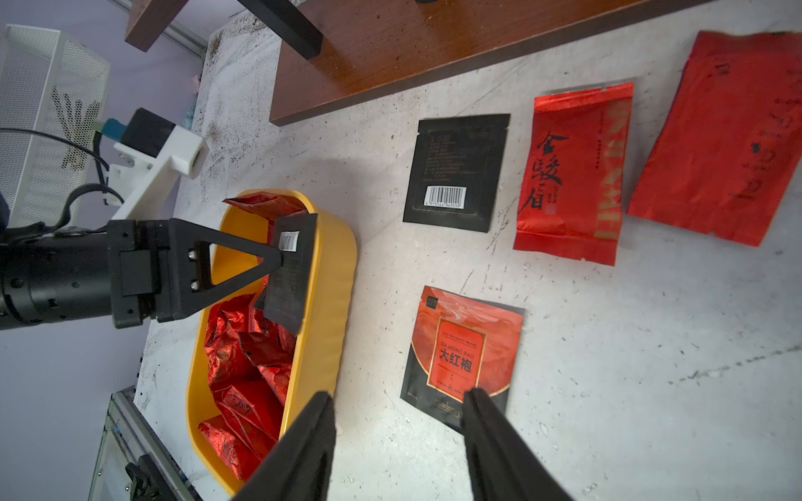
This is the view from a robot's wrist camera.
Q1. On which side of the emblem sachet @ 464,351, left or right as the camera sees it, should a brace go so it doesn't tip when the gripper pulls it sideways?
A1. left

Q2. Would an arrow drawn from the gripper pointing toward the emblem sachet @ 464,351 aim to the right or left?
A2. right

